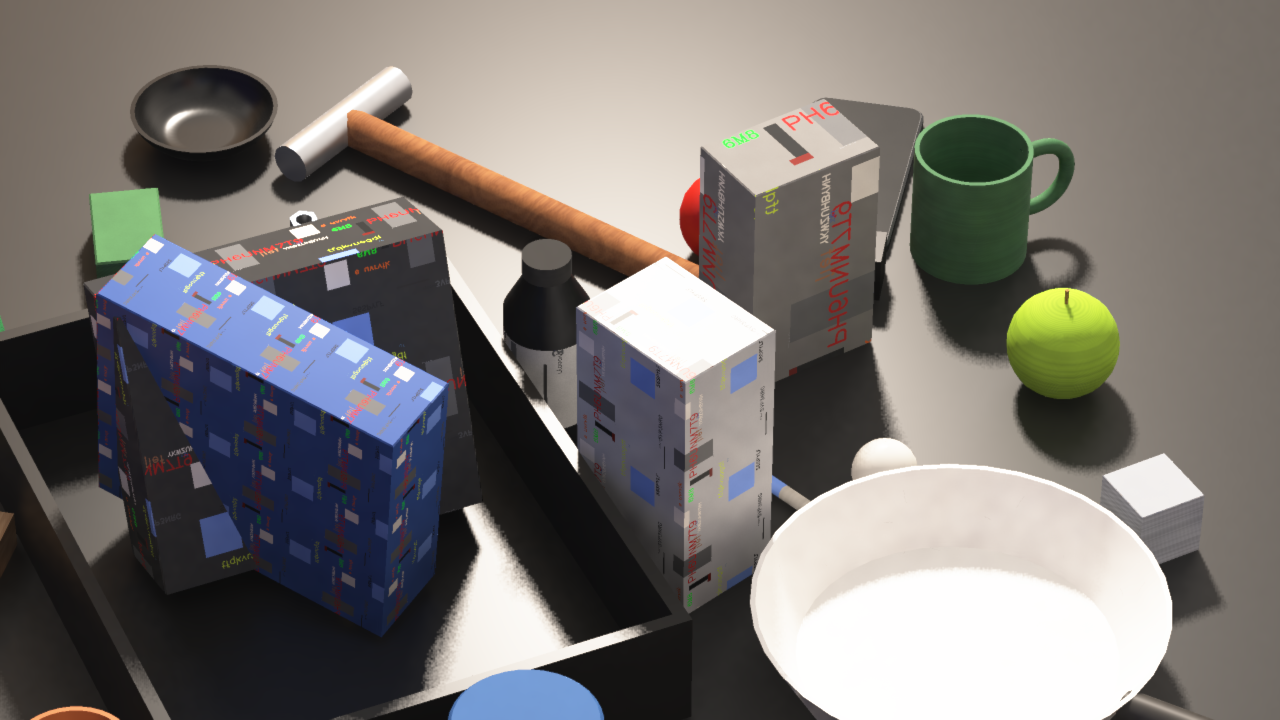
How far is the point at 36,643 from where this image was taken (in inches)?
101.96

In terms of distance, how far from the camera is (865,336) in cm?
279.6

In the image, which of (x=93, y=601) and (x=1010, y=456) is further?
(x=1010, y=456)

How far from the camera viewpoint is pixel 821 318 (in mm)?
2763

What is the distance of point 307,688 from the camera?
2557 mm

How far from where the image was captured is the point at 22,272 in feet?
9.37

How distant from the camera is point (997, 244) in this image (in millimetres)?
2831

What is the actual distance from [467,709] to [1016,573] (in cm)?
41.6

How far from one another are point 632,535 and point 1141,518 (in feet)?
0.99

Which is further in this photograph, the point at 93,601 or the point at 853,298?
the point at 853,298

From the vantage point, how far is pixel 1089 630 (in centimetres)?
259.4

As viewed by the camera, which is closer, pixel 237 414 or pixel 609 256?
pixel 237 414

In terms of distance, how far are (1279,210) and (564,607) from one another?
597 mm

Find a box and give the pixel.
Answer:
(680,423)

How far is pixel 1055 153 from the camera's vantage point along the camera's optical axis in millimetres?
2853

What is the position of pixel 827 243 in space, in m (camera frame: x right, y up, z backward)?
(0.114, 0.071, -2.727)

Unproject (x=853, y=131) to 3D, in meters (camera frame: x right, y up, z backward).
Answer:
(0.129, 0.138, -2.717)

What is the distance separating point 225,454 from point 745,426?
0.30 m
